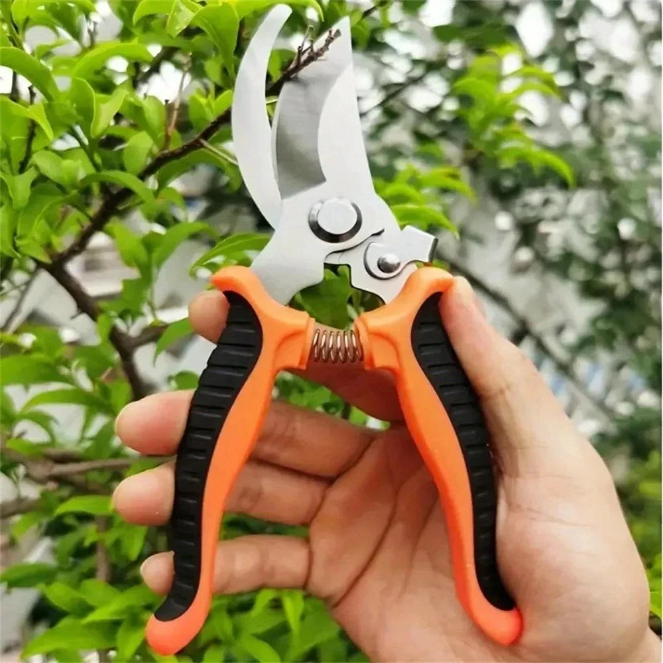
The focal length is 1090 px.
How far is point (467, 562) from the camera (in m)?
0.31
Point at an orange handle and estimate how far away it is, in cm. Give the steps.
Pixel: (223, 441)
Endpoints: (162, 654), (262, 288)
Apparent size = √((262 − 162)² + (654 − 288)²) = 379 px
Actual size ≈ 10.7 cm
Depth = focal length × actual size ÷ apparent size = 1090 × 10.7 ÷ 379 = 30.8 cm
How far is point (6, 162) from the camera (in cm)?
30.8
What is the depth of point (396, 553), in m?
0.38
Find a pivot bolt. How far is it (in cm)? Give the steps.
Pixel: (335, 220)
Endpoints: (308, 219), (361, 220)
Apparent size = √((361 − 308)² + (220 − 219)²) = 53 px
Actual size ≈ 1.5 cm
Depth = focal length × actual size ÷ apparent size = 1090 × 1.5 ÷ 53 = 30.8 cm
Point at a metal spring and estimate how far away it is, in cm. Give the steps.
Pixel: (337, 346)
Endpoints: (313, 343), (363, 351)
Apparent size = √((363 − 313)² + (351 − 343)²) = 51 px
Actual size ≈ 1.5 cm
Depth = focal length × actual size ÷ apparent size = 1090 × 1.5 ÷ 51 = 32.1 cm
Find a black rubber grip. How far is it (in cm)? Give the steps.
Pixel: (202, 446)
Endpoints: (165, 618), (242, 298)
Apparent size = √((242 − 165)² + (618 − 298)²) = 329 px
Actual size ≈ 9.3 cm
Depth = focal length × actual size ÷ apparent size = 1090 × 9.3 ÷ 329 = 30.8 cm
